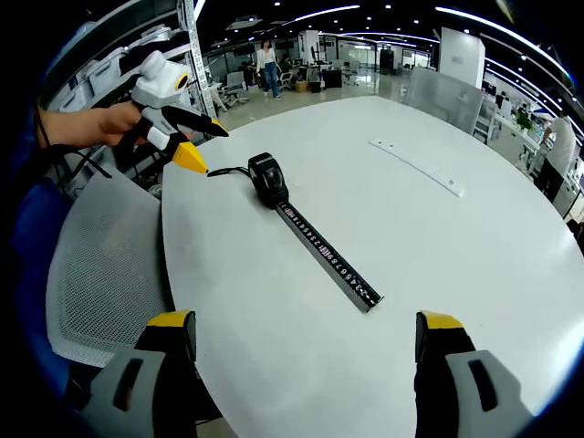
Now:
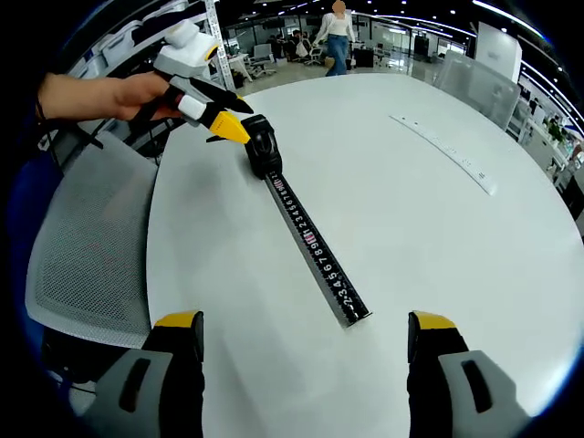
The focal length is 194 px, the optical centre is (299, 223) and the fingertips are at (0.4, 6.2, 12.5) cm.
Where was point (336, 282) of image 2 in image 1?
[352, 280]
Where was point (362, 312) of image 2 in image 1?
[376, 298]
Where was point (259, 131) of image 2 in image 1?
[269, 168]
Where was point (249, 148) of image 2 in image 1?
[259, 183]
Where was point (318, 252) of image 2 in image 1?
[333, 261]
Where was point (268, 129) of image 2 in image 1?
[276, 166]
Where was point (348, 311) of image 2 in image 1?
[366, 299]
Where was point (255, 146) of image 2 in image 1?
[268, 181]
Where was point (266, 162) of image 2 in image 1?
[276, 195]
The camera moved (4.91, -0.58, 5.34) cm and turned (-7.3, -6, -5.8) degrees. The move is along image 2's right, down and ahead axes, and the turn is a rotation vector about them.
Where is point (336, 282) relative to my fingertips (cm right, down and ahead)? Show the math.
Same point in image 1: (352, 280)
Lens distortion: small
Without the rotation = (352, 280) rotated by (7.3, 6, 5.8) degrees = (368, 261)
Shift in x = 368 - 336 = 32 px
Pixels from centre = 368 - 299 = 69 px
Depth = (focal length × move right - pixels from centre × move ahead) / shift = (194 × 4.91 - 69 × 5.34) / 32 = (952.54 - 368.46) / 32 = 584.08 / 32 = 18.3 cm
Right of the camera ≈ 3.6 cm
Down from the camera ≈ 5.8 cm
From the fingertips = (right, down, depth) - fingertips = (3.6, 5.8, 18.3) - (0.4, 6.2, 12.5) = (3.2, -0.4, 5.8) cm
If I closed now, would that point be between the fingertips? no
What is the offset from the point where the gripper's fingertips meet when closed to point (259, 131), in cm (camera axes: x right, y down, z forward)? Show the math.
Same point in image 1: (269, 168)
Lens distortion: too large to triangulate
Depth ≈ 24.8 cm
Right of the camera ≈ -5.7 cm
Down from the camera ≈ -13.0 cm
From the fingertips = (right, down, depth) - fingertips = (-5.7, -13.0, 24.8) - (0.4, 6.2, 12.5) = (-6.1, -19.2, 12.3) cm
If I closed now, would that point be between the fingertips? no
